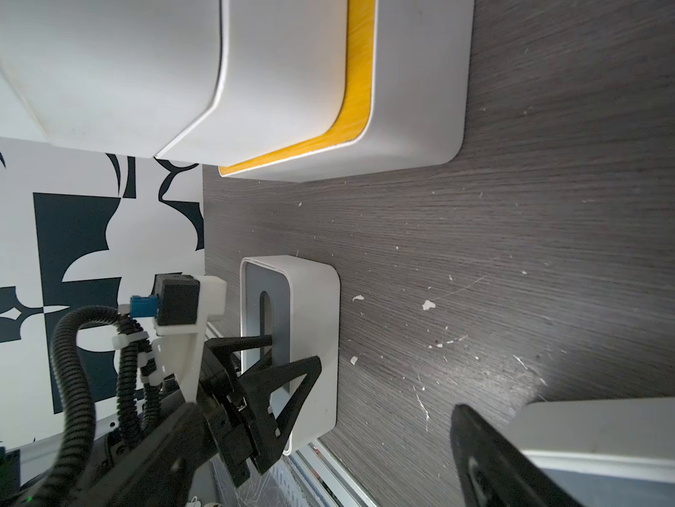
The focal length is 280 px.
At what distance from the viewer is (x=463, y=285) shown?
19.7cm

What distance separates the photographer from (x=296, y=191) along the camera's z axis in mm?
356

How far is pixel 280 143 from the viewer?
0.559ft

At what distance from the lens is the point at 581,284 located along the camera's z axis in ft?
0.49

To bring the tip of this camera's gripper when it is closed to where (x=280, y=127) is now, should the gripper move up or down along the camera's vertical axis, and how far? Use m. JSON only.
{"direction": "up", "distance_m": 0.110}

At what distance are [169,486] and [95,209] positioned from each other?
0.68 m

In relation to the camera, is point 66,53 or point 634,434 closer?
point 66,53

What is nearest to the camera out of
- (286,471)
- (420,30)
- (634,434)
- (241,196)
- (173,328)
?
(634,434)

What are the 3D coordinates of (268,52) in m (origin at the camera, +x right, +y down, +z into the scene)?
(-0.028, -0.075, 0.114)

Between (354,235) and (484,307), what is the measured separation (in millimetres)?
132

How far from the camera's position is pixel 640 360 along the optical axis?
0.441 feet

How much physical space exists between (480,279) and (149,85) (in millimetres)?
197

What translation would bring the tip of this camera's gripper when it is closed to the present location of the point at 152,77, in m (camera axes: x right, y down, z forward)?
(-0.063, -0.109, 0.004)

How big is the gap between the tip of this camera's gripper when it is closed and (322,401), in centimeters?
22.3

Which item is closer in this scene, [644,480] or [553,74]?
[644,480]

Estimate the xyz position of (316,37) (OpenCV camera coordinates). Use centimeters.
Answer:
(-1.0, -9.0, 12.8)

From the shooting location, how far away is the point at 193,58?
0.10 m

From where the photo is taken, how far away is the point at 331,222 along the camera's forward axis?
1.002 ft

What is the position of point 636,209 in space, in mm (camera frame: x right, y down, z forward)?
(136, -18, 133)

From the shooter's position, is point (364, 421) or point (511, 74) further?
point (364, 421)

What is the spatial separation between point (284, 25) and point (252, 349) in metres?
0.27

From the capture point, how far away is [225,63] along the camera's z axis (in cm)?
10.6

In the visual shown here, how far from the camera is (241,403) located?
222 mm

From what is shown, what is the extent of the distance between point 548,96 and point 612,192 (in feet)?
0.19

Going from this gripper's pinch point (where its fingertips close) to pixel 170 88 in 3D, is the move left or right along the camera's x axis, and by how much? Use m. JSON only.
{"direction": "left", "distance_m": 0.060}

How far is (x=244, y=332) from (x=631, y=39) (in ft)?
1.23

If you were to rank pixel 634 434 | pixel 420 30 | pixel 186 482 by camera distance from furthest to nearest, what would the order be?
pixel 420 30
pixel 634 434
pixel 186 482
